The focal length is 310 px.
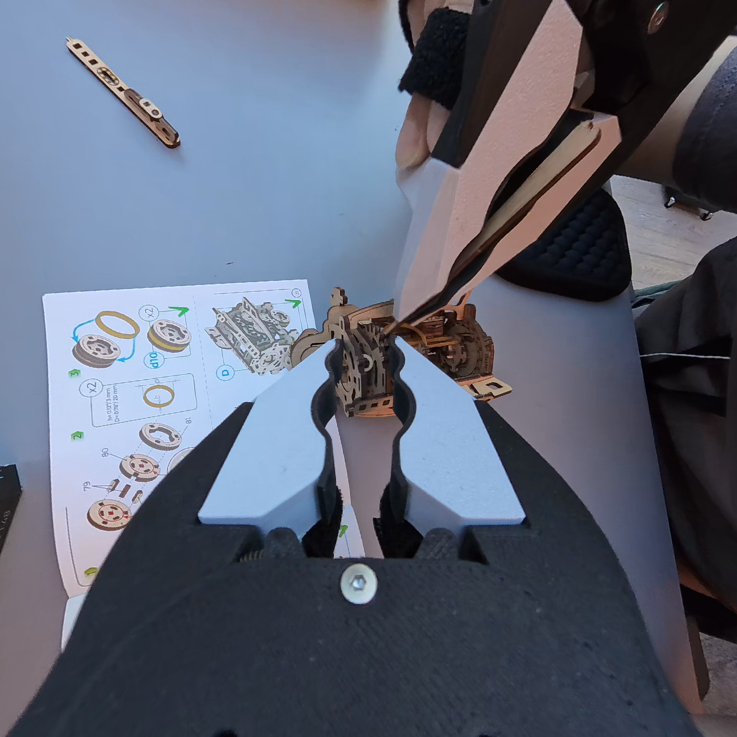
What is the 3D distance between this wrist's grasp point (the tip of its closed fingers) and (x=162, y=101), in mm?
220

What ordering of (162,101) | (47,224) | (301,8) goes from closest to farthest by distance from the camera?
(47,224) → (162,101) → (301,8)

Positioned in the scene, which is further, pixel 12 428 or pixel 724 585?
pixel 724 585

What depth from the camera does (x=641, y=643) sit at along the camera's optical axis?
47mm

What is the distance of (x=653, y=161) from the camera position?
273 mm

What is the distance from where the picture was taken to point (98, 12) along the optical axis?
0.666ft

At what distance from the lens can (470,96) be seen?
3.33 inches

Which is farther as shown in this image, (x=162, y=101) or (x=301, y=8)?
(x=301, y=8)

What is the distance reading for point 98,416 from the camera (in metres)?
0.16

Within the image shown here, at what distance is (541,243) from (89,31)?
0.36m

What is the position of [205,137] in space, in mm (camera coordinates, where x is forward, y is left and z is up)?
(211, 111, 158)

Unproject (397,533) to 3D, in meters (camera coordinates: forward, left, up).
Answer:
(0.198, -0.019, -0.106)

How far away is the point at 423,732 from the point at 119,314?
215 mm

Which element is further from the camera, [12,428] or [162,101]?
[162,101]

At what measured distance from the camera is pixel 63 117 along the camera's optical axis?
185mm

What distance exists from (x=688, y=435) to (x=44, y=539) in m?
0.46

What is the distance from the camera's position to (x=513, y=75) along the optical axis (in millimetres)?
84

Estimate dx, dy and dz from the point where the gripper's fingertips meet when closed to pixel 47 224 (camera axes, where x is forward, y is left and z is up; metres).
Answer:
(0.019, 0.178, 0.066)

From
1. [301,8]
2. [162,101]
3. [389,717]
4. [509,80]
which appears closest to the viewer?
[389,717]

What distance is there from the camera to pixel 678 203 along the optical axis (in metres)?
1.79

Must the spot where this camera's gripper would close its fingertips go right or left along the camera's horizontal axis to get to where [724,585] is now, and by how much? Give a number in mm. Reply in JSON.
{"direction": "right", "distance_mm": 308}

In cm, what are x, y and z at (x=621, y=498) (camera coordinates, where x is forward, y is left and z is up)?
(27.1, -22.2, -11.4)

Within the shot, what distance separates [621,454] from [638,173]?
264mm

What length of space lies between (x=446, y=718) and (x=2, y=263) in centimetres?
25.6

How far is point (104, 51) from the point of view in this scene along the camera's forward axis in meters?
0.20

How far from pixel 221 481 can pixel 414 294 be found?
98 millimetres

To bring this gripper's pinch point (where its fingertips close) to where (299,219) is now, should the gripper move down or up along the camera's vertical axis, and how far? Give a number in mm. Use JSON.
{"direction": "up", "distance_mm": 93}
